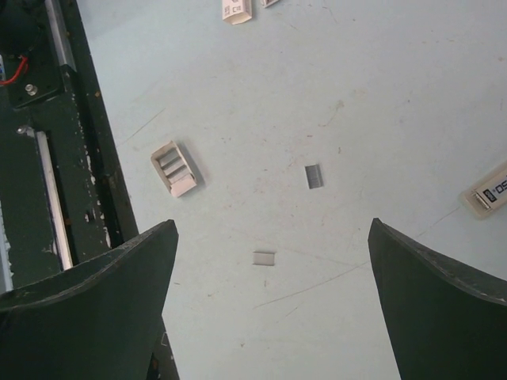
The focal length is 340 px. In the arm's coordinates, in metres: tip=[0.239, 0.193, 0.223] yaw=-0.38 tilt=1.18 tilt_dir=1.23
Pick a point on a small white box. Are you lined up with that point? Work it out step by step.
Small white box: pixel (234, 15)
Spot straight below the gripper: (295, 263)
Error right in the image ≈ -0.069 m
Error up in the image ≈ 0.302 m
Image right, in the arm's axes = (cos(yaw), sin(yaw)) = (cos(-0.38), sin(-0.38)) = (0.929, -0.371)
Image up, in the arm's axes = (-sin(yaw), cos(yaw)) = (0.371, 0.929)
Move = error right · image right + error up · image up = -0.069 · (0.929, -0.371) + 0.302 · (0.371, 0.929) = (0.048, 0.306) m
Target = tip + move = (0.239, 0.193) + (0.048, 0.306) = (0.287, 0.499) m
Distance to move = √(0.048² + 0.306²) = 0.310 m
Lined up (within 0.02 m)? 0.310 ≥ 0.02, so no
